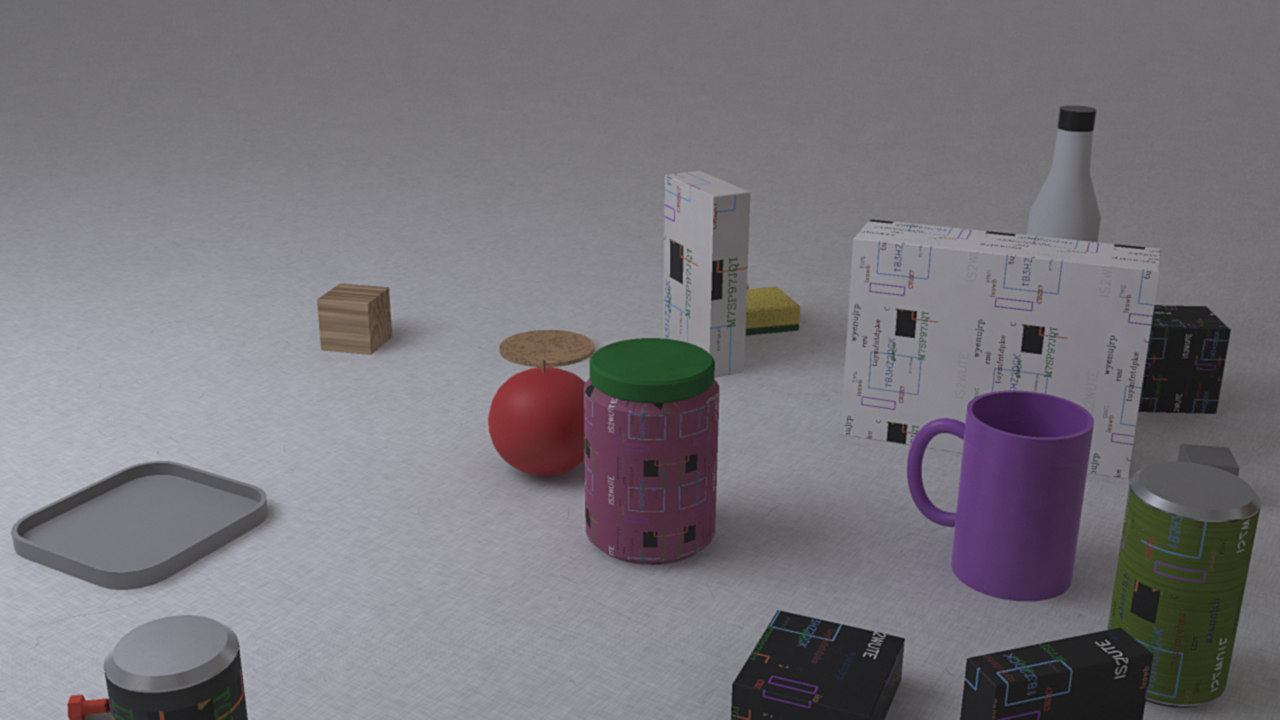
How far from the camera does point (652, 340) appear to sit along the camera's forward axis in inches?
35.73

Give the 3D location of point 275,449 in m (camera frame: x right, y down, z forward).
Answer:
(-0.282, 0.069, 1.049)

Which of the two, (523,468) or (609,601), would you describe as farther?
(523,468)

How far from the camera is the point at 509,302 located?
4.531ft

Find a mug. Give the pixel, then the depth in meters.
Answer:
(1013, 492), 0.824 meters

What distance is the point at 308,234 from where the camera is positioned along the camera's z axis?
160.9 cm

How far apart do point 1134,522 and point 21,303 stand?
110.5cm

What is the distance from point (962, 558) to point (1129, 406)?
0.217m

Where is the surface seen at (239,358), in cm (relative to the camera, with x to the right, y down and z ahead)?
(-36.3, -0.1, 123.0)

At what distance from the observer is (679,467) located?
33.84 inches

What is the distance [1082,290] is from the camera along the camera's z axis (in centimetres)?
97.4

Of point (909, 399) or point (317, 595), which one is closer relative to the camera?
point (317, 595)

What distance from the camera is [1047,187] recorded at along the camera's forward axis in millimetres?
1169

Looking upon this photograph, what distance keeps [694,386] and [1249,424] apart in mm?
531

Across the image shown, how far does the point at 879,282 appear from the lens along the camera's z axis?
40.43 inches

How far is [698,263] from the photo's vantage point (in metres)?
1.173

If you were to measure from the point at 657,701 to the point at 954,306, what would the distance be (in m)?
0.416

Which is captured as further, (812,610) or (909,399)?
(909,399)
